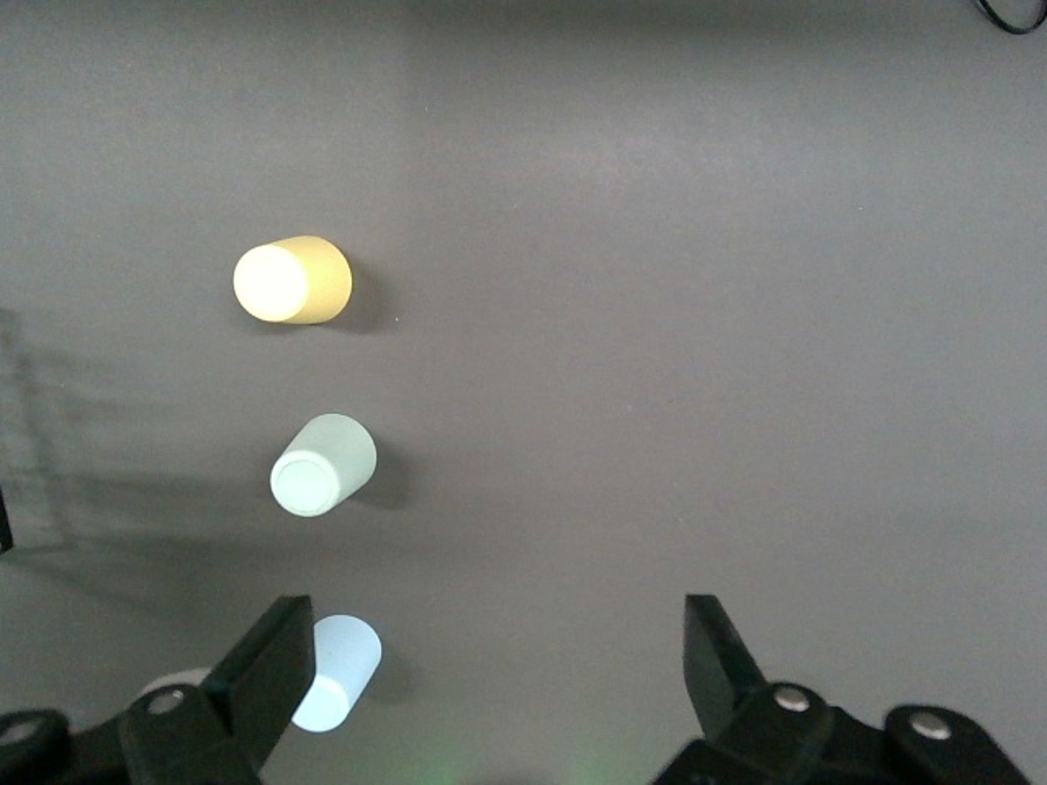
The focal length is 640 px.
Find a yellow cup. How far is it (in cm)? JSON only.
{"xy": [296, 278], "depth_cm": 47.1}
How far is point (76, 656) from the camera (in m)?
0.631
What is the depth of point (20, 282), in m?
0.552
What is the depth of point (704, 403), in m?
0.578
